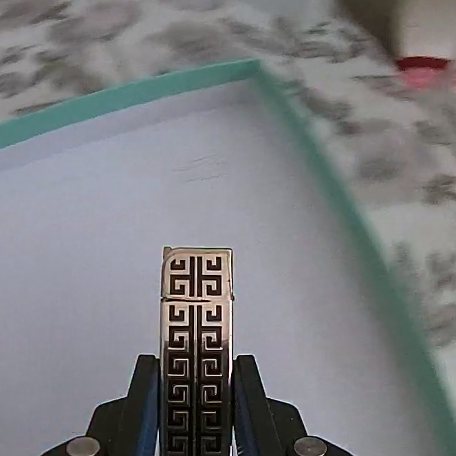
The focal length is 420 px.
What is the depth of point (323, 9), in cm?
25.8
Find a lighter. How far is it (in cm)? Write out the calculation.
Location: (197, 391)
Opposite edges: (161, 385), (230, 386)
Apparent span = sqrt((230 - 161)**2 + (386 - 385)**2) = 69 px
Actual span ~ 1.9 cm
Distance = focal length * actual span / apparent span = 420 * 1.9 / 69 = 11.6 cm
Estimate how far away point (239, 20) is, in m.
0.27
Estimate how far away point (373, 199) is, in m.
0.20
